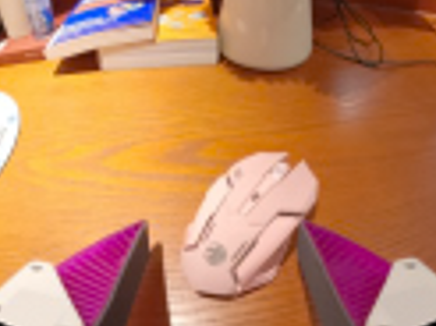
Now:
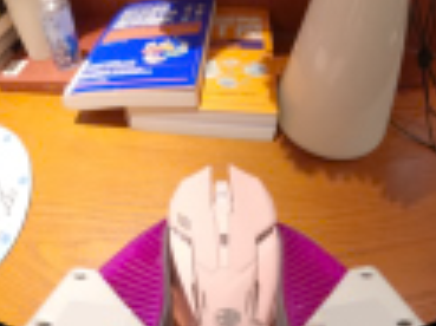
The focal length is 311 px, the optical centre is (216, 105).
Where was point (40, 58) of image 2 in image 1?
[20, 35]
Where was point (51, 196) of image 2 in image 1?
[37, 124]
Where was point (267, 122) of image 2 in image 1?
[210, 46]
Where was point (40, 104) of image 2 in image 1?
[22, 69]
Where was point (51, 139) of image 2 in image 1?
[34, 89]
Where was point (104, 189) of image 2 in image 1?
[83, 111]
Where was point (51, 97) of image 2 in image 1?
[31, 63]
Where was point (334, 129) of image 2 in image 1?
[264, 42]
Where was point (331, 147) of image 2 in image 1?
[264, 58]
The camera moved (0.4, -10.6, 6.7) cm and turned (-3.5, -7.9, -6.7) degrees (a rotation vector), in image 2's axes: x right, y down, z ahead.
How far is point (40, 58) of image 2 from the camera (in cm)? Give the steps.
In image 1: (20, 35)
Lens distortion: too large to triangulate
Depth by eye ≈ 38.0 cm
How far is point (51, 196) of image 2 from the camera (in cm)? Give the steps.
In image 1: (37, 124)
Lens distortion: too large to triangulate
Depth by eye ≈ 25.7 cm
